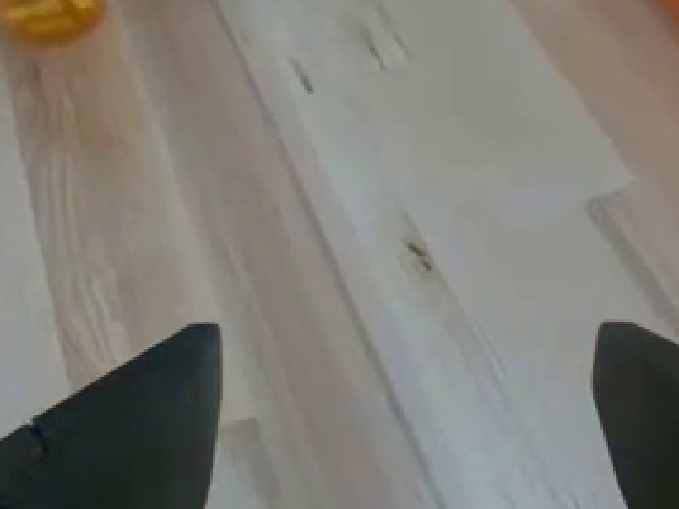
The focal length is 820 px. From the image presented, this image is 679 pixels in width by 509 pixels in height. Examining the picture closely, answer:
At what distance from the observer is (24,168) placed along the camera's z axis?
0.830ft

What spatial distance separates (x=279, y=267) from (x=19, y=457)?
0.545 feet

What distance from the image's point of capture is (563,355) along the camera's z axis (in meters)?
0.219

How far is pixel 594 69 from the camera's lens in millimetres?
272

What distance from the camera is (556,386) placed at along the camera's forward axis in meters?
0.215

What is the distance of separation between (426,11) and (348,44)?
0.032m

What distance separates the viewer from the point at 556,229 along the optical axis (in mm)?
240

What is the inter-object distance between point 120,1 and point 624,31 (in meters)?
0.177

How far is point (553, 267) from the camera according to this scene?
23.4 centimetres

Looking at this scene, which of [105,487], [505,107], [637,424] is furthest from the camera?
[505,107]

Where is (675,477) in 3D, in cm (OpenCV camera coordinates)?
(3.5, 2.3, 8.7)

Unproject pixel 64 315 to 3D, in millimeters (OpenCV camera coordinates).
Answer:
(-75, 17, 227)

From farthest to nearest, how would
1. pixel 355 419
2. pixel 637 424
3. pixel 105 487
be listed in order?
1. pixel 355 419
2. pixel 637 424
3. pixel 105 487

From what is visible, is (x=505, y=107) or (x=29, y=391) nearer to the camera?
(x=29, y=391)

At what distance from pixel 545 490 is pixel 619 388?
0.365 feet

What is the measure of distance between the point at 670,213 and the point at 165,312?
14.8cm

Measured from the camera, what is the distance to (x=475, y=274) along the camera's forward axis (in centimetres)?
23.2

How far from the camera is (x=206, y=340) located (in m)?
0.101

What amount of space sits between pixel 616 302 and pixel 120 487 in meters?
0.183

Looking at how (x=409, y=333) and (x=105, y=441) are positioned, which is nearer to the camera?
(x=105, y=441)

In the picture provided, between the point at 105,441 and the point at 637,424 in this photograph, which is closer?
the point at 105,441

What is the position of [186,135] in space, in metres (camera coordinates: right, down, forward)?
(-0.048, -0.038, 0.259)

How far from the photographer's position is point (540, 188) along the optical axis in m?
0.247
